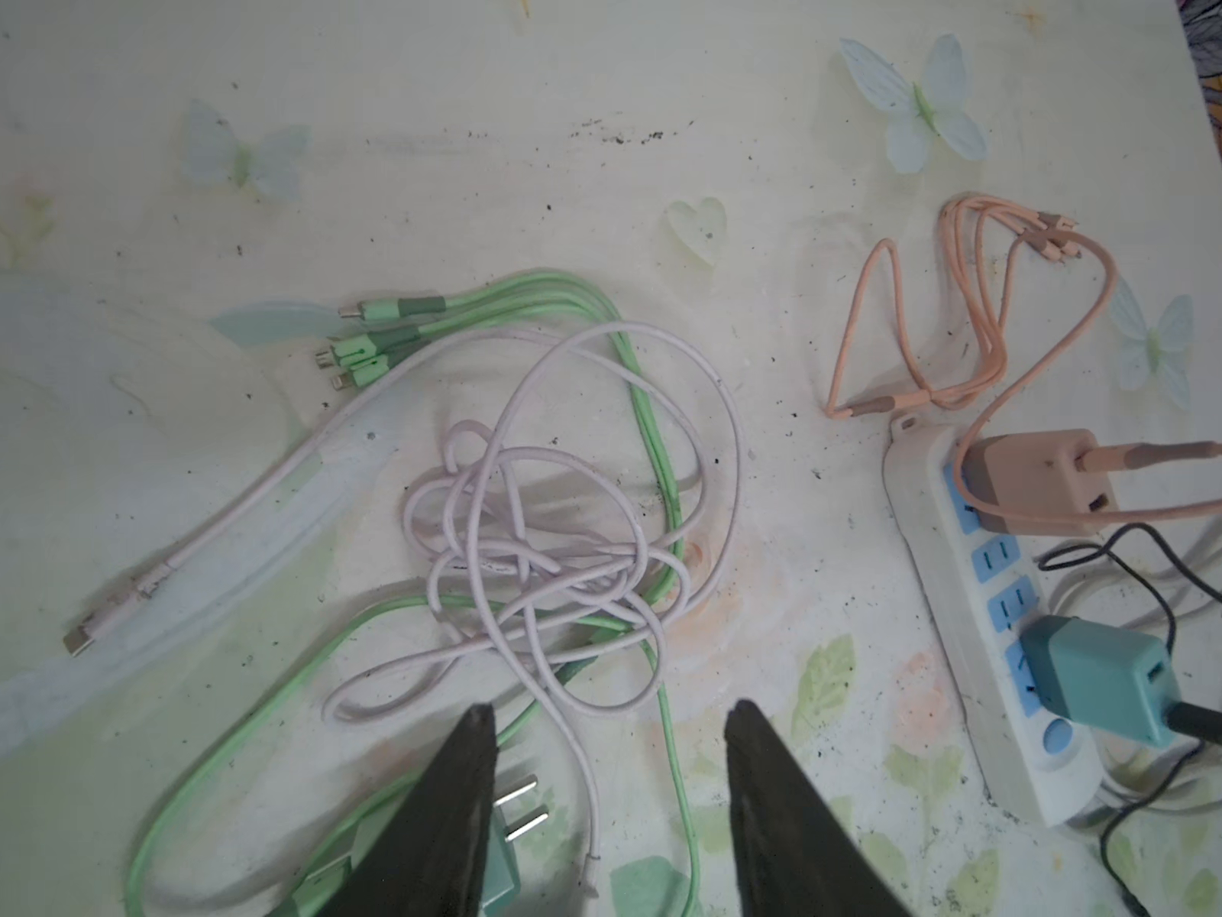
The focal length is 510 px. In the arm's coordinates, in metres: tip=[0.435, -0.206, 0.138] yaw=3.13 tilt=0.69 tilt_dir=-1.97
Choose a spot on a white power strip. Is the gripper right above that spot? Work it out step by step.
White power strip: at (1036, 753)
Where the gripper would land: (523, 634)
Error right in the picture: about 0.253 m
Error up in the picture: about -0.067 m
Picture right, in the arm's axes = (cos(yaw), sin(yaw)) = (cos(3.13), sin(3.13)) = (-1.000, 0.012)
Picture up, in the arm's axes = (-sin(yaw), cos(yaw)) = (-0.012, -1.000)
Move = error right * picture right + error up * picture up = 0.253 * (-1.000, 0.012) + (-0.067) * (-0.012, -1.000) = (-0.252, 0.070) m
Goal = tip + move = (0.435, -0.206) + (-0.252, 0.070) = (0.183, -0.136) m
Distance to move = sqrt((-0.252)^2 + 0.070^2) = 0.262 m
Lined up (within 0.02 m)? 0.262 >= 0.02, so no
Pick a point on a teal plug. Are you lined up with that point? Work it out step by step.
Teal plug: at (1102, 670)
Where the gripper would land: (523, 634)
Error right in the picture: about 0.249 m
Error up in the picture: about -0.023 m
Picture right, in the arm's axes = (cos(yaw), sin(yaw)) = (cos(3.13), sin(3.13)) = (-1.000, 0.012)
Picture up, in the arm's axes = (-sin(yaw), cos(yaw)) = (-0.012, -1.000)
Move = error right * picture right + error up * picture up = 0.249 * (-1.000, 0.012) + (-0.023) * (-0.012, -1.000) = (-0.249, 0.026) m
Goal = tip + move = (0.435, -0.206) + (-0.249, 0.026) = (0.186, -0.180) m
Distance to move = sqrt((-0.249)^2 + 0.026^2) = 0.250 m
Lined up (within 0.02 m)? 0.250 >= 0.02, so no
